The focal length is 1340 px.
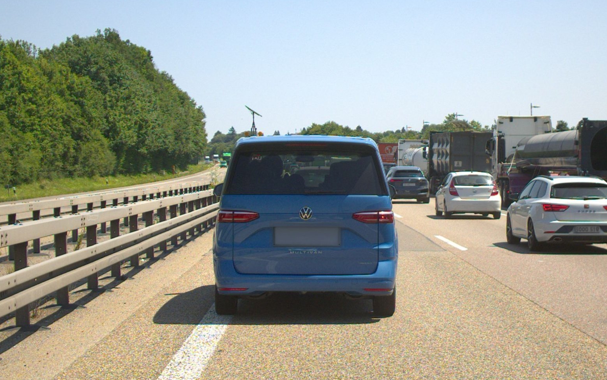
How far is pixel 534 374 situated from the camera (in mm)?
10149

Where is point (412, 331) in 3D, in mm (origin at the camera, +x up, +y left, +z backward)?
(-1338, -1042, -12785)

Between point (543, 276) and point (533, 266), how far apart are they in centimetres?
167

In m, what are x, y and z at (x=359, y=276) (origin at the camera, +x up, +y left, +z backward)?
(-0.84, -0.54, -12.99)

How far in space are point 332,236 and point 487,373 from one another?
3.18 metres

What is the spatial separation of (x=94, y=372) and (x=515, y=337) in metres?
4.18

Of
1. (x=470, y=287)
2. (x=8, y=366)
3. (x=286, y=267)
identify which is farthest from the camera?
(x=470, y=287)

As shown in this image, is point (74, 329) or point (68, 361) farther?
point (74, 329)

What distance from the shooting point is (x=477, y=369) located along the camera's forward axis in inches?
410

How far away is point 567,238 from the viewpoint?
24072mm

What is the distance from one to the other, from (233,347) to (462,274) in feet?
27.4

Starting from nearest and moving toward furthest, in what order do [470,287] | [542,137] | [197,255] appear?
[470,287] → [197,255] → [542,137]

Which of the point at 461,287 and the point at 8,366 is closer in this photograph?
the point at 8,366

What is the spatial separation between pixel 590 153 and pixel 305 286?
98.4 ft

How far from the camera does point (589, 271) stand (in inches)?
788

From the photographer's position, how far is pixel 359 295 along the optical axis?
12.9 meters

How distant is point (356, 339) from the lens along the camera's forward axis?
1210 centimetres

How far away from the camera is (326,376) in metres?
10.0

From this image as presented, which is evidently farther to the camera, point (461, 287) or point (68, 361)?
point (461, 287)

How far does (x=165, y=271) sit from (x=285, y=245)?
23.9ft

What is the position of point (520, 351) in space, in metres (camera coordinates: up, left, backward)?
(-1.37, -1.85, -11.41)

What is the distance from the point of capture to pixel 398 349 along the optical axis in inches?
453

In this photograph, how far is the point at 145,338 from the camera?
39.8 ft
